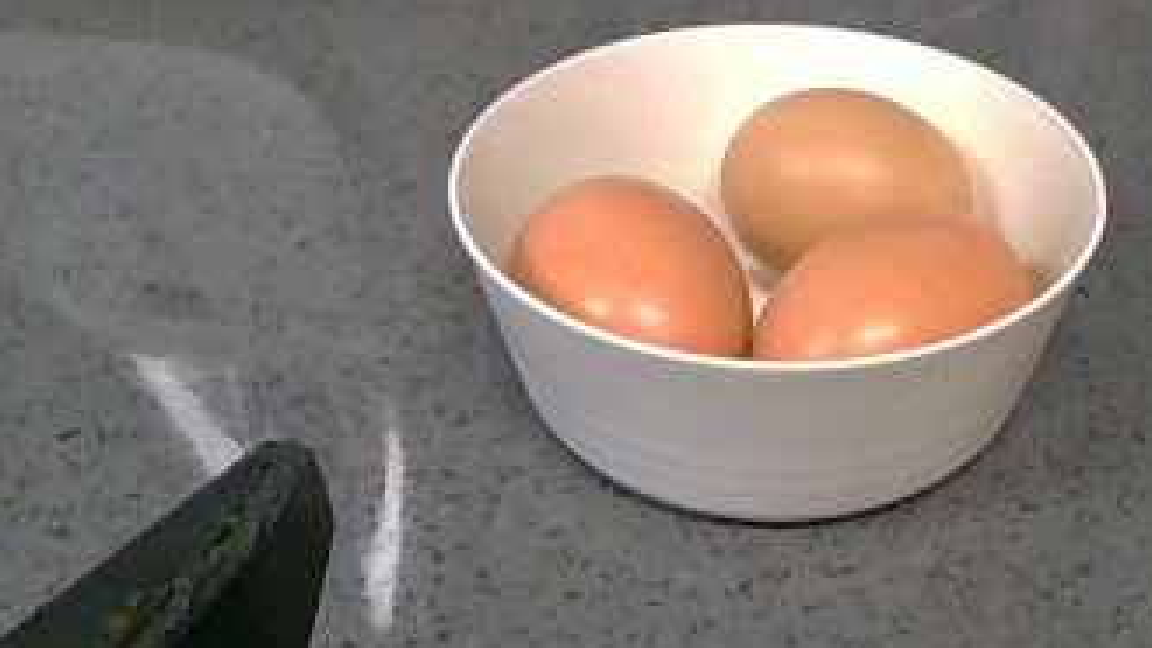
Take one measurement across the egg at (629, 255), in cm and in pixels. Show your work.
Real size: about 4.3 cm
Endpoints: (524, 220), (746, 295)
Size in the image = sqrt((746 - 524)^2 + (295 - 220)^2) = 234 px
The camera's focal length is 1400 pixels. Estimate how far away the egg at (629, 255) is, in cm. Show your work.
Distance = focal length * real size / size in the image = 1400 * 4.3 / 234 = 25.7 cm
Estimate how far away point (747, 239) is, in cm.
28.5
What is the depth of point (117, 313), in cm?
29.0
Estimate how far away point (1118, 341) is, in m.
0.287
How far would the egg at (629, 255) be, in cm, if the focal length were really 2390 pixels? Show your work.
Distance = focal length * real size / size in the image = 2390 * 4.3 / 234 = 43.9 cm
